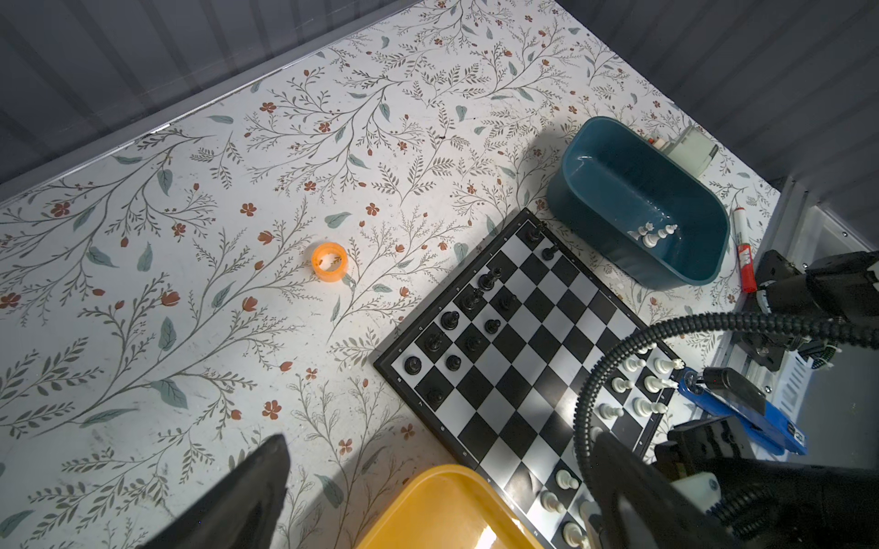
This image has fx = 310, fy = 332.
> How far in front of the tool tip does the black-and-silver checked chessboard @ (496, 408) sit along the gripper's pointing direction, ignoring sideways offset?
17.4cm
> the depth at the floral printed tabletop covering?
30.4cm
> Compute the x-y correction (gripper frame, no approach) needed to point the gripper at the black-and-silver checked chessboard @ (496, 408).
Right by 6.3cm / down by 18.1cm
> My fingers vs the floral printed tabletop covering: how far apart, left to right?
Left by 25.2cm
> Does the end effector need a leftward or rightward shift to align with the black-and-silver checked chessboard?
Right
